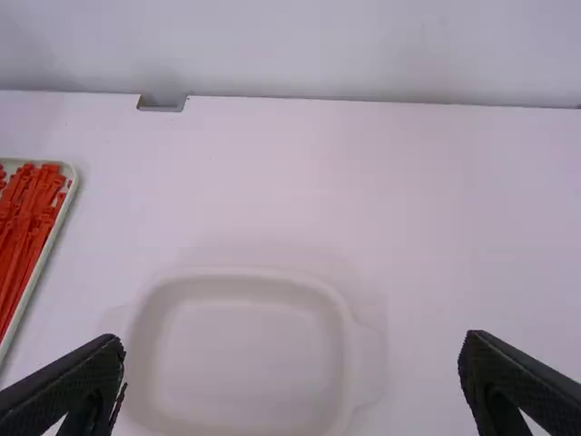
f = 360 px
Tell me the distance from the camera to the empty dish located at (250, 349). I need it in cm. Estimated at 32.1 centimetres.
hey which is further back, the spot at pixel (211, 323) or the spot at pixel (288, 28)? The spot at pixel (288, 28) lies farther out.
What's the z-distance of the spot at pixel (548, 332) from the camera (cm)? That's 32.4 centimetres.
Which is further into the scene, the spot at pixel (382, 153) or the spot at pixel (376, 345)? The spot at pixel (382, 153), it's more distant.
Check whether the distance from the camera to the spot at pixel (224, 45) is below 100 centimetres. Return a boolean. true
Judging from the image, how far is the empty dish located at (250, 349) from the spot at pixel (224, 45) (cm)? Looks like 35.6 centimetres.
